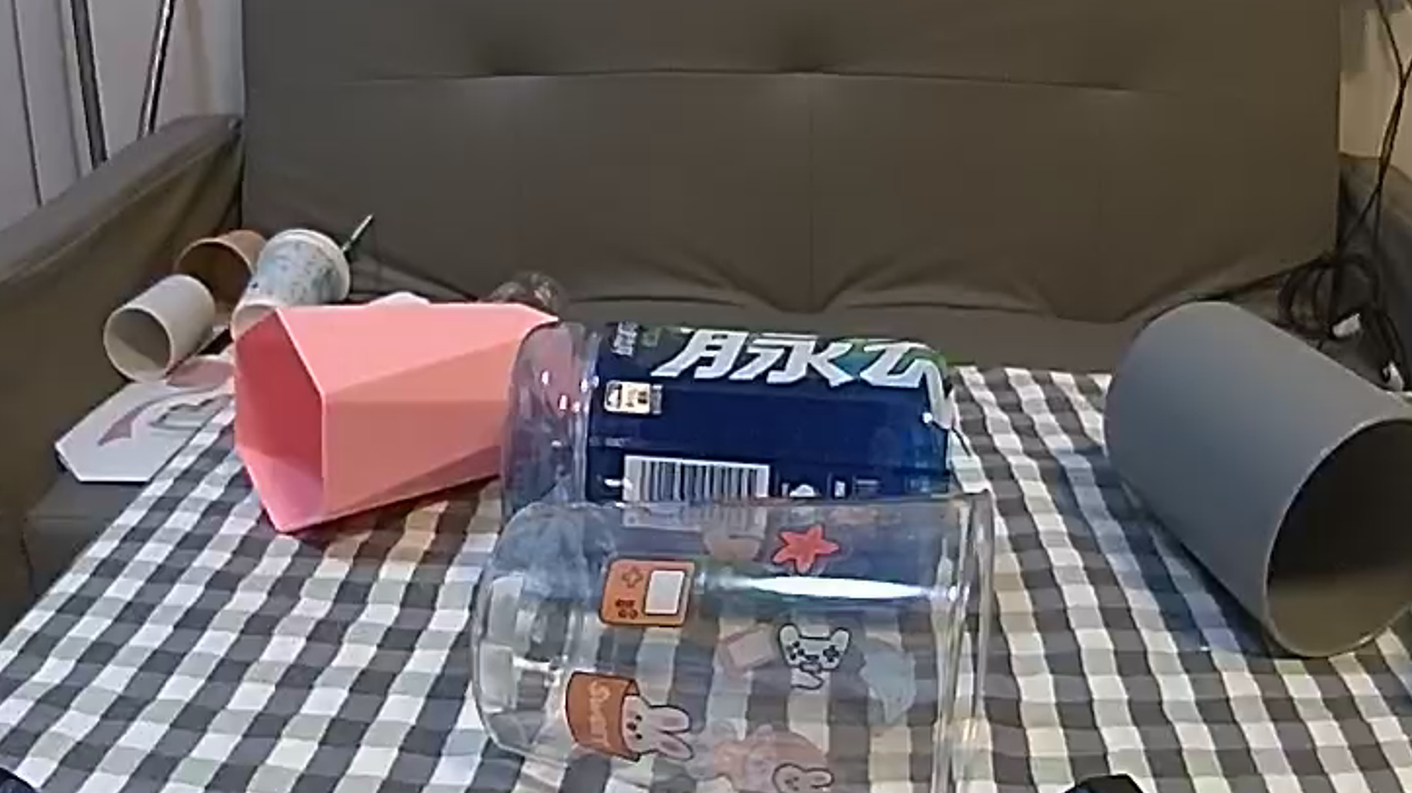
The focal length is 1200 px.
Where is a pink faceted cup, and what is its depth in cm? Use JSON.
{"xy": [373, 406], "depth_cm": 33.0}
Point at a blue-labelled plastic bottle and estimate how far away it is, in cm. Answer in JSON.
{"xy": [745, 417], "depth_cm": 28.7}
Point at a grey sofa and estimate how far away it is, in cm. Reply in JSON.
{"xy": [786, 80], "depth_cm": 112.7}
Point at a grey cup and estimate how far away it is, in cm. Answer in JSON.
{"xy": [1280, 474], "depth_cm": 25.9}
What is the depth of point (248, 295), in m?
1.058
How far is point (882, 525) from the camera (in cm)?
22.0
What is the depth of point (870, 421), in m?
0.282
